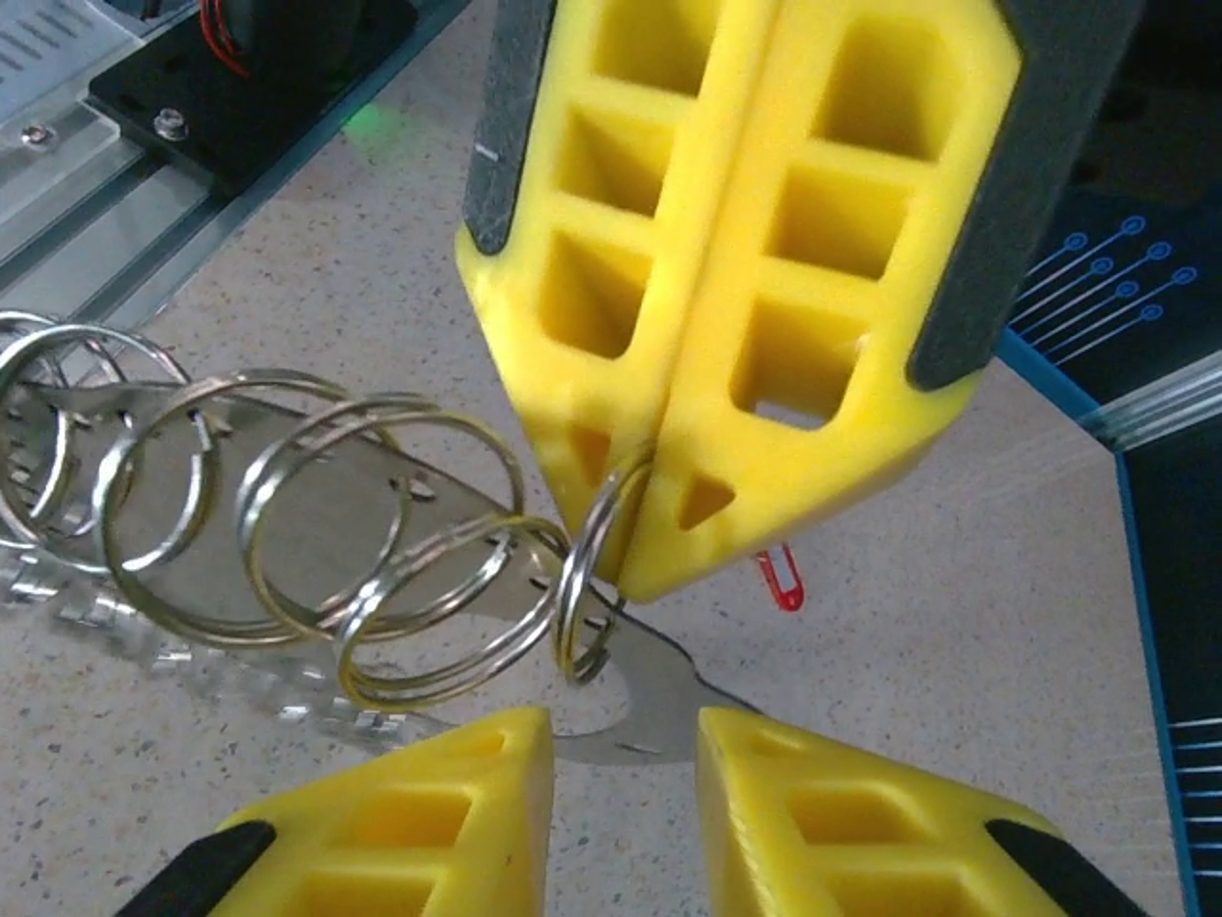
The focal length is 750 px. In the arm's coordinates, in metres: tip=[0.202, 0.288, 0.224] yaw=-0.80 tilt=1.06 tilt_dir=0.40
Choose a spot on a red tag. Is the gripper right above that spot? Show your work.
Red tag: at (778, 568)
Where the gripper would land: (289, 820)
Error right in the image: about 0.236 m
Error up in the image: about 0.134 m
Image right, in the arm's axes = (cos(yaw), sin(yaw)) = (cos(-0.80), sin(-0.80)) = (0.697, -0.717)
Image up, in the arm's axes = (-sin(yaw), cos(yaw)) = (0.717, 0.697)
Move = error right * image right + error up * image up = 0.236 * (0.697, -0.717) + 0.134 * (0.717, 0.697) = (0.261, -0.076) m
Target = tip + move = (0.202, 0.288) + (0.261, -0.076) = (0.463, 0.212) m
Distance to move = sqrt(0.261^2 + (-0.076)^2) = 0.272 m
Lined up (within 0.02 m)? 0.272 >= 0.02, so no
